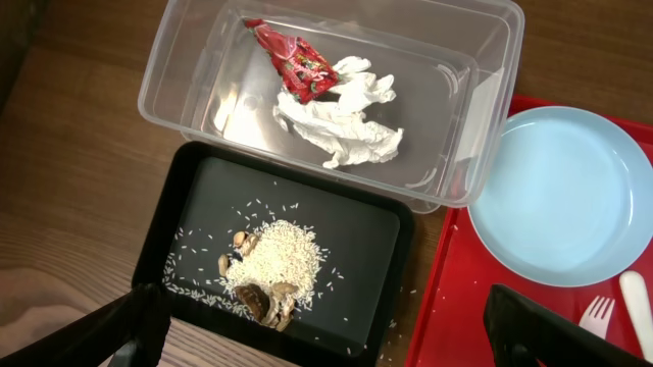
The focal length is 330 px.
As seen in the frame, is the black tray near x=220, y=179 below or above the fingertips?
above
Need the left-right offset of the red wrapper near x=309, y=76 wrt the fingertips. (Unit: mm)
left: 19 mm
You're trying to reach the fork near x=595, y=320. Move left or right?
right
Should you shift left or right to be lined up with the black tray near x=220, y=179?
left
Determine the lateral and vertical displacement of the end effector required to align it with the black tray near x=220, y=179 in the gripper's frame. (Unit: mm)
left: 126 mm, down: 96 mm
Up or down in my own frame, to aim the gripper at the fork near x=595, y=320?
down
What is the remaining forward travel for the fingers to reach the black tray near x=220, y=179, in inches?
about 11.2 in
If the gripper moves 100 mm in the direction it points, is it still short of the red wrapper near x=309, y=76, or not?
yep
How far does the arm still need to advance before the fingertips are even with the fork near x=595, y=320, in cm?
about 16.8 cm
